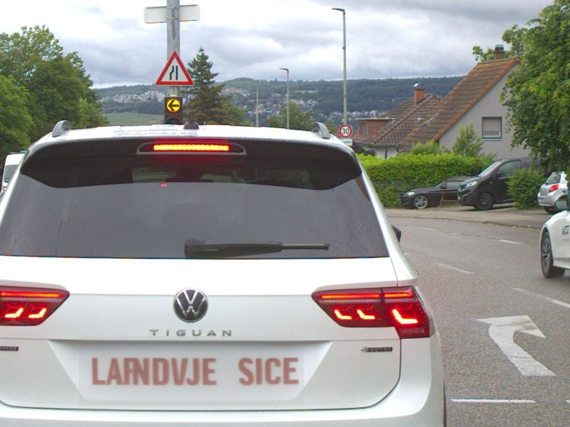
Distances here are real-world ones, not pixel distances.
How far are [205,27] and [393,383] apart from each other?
30.3 m

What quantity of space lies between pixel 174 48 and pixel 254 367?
3013cm

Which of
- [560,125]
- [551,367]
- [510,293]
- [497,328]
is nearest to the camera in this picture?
[551,367]

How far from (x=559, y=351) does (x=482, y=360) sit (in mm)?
1024

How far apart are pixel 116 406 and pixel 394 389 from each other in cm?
90

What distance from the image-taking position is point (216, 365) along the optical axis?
215 inches

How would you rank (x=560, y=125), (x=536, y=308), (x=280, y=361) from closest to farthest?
(x=280, y=361), (x=536, y=308), (x=560, y=125)

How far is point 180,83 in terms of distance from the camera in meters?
35.4

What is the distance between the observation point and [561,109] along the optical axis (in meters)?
47.9

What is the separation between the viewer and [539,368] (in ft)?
41.5

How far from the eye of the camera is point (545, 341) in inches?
585

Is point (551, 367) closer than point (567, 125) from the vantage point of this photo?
Yes

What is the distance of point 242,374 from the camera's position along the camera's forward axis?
17.8 ft

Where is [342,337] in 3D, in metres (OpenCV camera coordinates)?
(0.18, 0.40, 5.42)

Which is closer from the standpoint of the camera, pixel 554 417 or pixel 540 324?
pixel 554 417

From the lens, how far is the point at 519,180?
61.7 m

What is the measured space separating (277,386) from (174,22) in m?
30.5

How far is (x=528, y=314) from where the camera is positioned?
690 inches

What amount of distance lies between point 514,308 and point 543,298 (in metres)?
1.62

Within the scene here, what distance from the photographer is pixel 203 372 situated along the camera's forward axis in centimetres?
544

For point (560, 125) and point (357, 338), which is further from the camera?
point (560, 125)

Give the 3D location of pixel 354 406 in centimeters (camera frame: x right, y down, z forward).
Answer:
(22, 62, 544)

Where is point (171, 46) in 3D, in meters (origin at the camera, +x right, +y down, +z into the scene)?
(-2.40, -3.50, 35.45)
